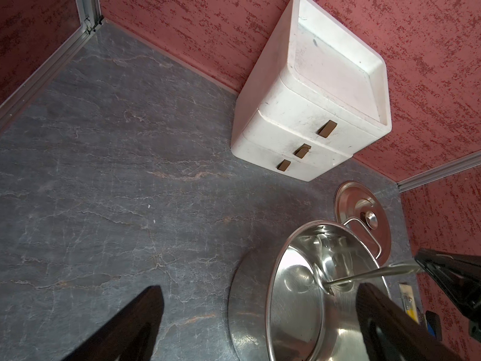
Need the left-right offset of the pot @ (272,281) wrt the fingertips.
right 1.7 centimetres
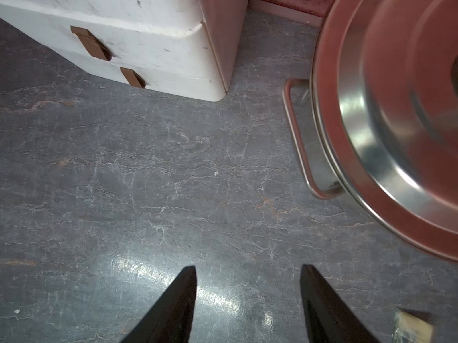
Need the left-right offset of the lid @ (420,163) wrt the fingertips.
right 12.9 centimetres
